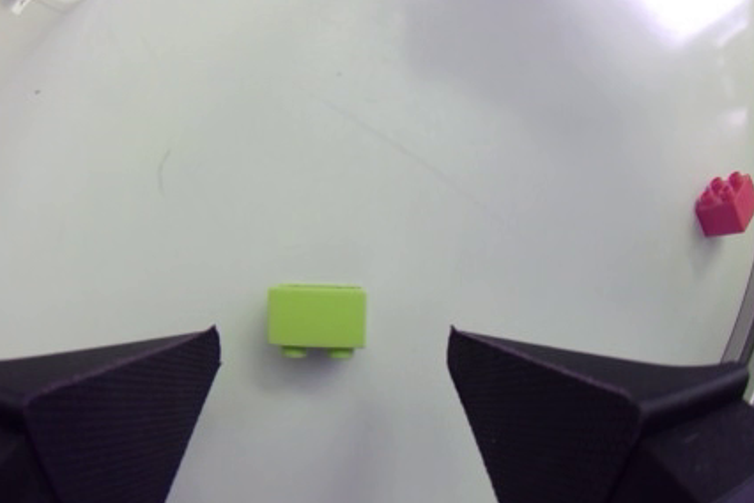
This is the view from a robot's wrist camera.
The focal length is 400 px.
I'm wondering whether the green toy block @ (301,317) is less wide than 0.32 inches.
No

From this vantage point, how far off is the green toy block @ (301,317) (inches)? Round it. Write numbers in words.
Five inches

